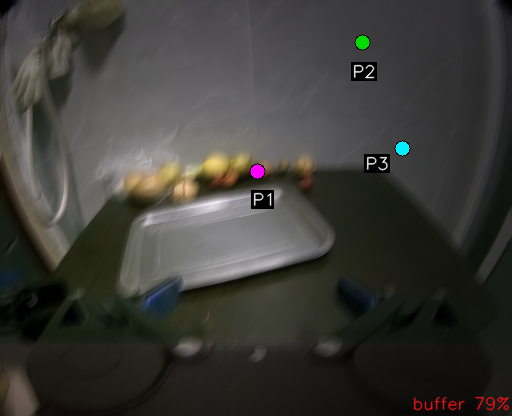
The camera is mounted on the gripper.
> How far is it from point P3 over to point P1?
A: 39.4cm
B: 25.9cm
A
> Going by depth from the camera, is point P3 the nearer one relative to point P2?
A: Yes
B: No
B
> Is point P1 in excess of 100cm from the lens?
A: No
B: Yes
A
